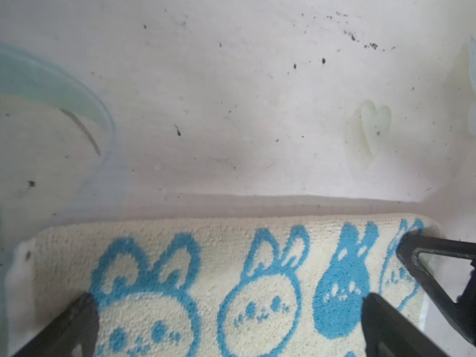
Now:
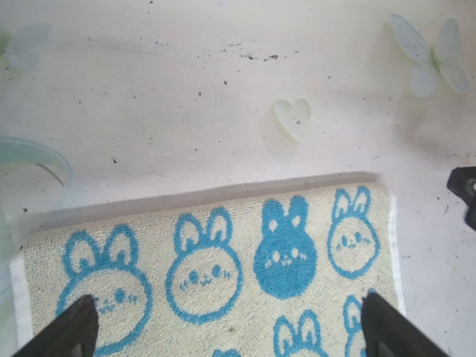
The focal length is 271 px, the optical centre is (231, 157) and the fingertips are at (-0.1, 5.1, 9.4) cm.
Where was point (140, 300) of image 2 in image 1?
[185, 340]
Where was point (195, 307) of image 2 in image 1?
[247, 348]
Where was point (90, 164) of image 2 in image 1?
[144, 129]
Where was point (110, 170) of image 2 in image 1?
[171, 144]
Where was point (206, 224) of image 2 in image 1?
[284, 246]
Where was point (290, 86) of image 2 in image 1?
[380, 88]
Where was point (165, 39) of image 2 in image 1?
out of view
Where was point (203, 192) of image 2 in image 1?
[274, 199]
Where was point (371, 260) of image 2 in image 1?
[407, 299]
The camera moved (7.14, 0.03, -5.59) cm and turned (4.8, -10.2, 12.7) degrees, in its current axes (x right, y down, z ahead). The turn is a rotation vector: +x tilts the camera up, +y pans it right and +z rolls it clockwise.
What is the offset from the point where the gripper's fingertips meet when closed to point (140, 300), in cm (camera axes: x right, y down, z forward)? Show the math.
Same point in image 1: (185, 340)
Lens distortion: small
Corrected for the turn = (185, 340) rotated by (-4.8, 10.2, -12.7) degrees = (278, 375)
Parallax in x = 278 - 140 = 138 px
Pixels from centre = 278 - 231 = 47 px
Depth = (focal length × move right - pixels from centre × move ahead) / parallax = (271 × 7.14 - 47 × (-5.59)) / 138 = (1934.94 - (-262.73)) / 138 = 2197.67 / 138 = 15.9 cm
Right of the camera ≈ -5.3 cm
Down from the camera ≈ 7.8 cm
Offset = (right, down, depth) - fingertips = (-5.3, 7.8, 15.9) - (-0.1, 5.1, 9.4) = (-5.2, 2.7, 6.5) cm
If I closed now, would that point be between the fingertips? no
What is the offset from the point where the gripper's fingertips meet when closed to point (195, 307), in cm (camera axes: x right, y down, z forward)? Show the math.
Same point in image 1: (247, 348)
Lens distortion: small
Corrected for the turn = (247, 348) rotated by (-4.8, 10.2, -12.7) degrees = (349, 379)
Parallax in x = 349 - 195 = 154 px
Pixels from centre = 349 - 231 = 118 px
Depth = (focal length × move right - pixels from centre × move ahead) / parallax = (271 × 7.14 - 118 × (-5.59)) / 154 = (1934.94 - (-659.62)) / 154 = 2594.56 / 154 = 16.8 cm
Right of the camera ≈ -2.2 cm
Down from the camera ≈ 8.7 cm
Offset = (right, down, depth) - fingertips = (-2.2, 8.7, 16.8) - (-0.1, 5.1, 9.4) = (-2.1, 3.6, 7.4) cm
If I closed now, would that point be between the fingertips? no
